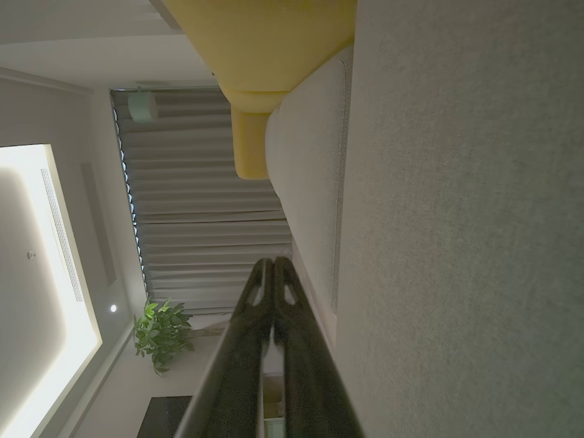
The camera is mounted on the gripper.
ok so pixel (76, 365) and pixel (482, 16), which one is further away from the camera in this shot pixel (76, 365)
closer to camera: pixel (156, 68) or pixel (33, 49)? pixel (33, 49)
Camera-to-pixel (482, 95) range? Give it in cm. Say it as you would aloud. fifteen centimetres
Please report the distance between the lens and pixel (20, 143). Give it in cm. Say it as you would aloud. two hundred twenty-eight centimetres
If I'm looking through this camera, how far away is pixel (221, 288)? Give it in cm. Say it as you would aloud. four hundred eight centimetres
